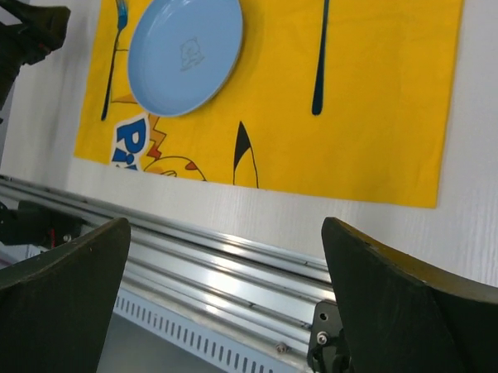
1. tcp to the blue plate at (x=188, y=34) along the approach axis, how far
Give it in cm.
About 37.1cm
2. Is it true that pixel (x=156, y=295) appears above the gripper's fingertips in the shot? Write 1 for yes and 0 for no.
0
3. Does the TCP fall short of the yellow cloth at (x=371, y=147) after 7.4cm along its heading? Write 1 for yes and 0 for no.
1
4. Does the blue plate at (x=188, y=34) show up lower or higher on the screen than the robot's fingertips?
Higher
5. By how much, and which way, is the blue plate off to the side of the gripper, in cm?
Left 5.9cm
